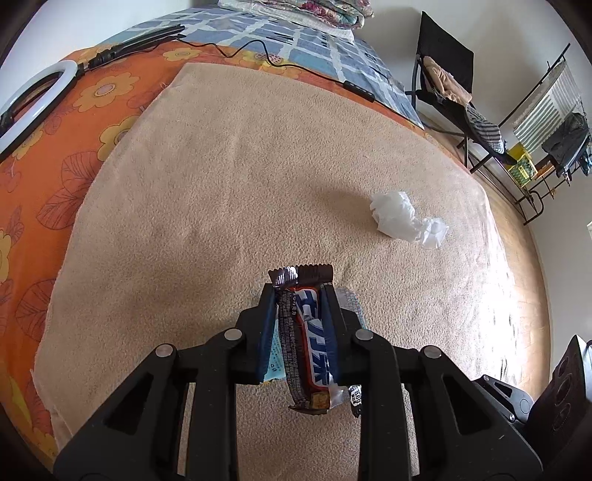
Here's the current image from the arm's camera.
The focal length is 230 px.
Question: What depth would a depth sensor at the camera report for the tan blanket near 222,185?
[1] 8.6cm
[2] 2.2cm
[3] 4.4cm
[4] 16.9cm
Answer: [4] 16.9cm

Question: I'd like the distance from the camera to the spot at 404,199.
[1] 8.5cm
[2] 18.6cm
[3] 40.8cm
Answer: [2] 18.6cm

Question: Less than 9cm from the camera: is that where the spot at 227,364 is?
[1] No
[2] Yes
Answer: [2] Yes

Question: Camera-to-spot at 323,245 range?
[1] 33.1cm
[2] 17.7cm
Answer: [2] 17.7cm

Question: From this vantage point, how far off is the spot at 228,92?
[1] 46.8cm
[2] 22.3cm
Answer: [2] 22.3cm

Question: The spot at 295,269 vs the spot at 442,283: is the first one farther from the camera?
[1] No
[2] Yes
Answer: [1] No

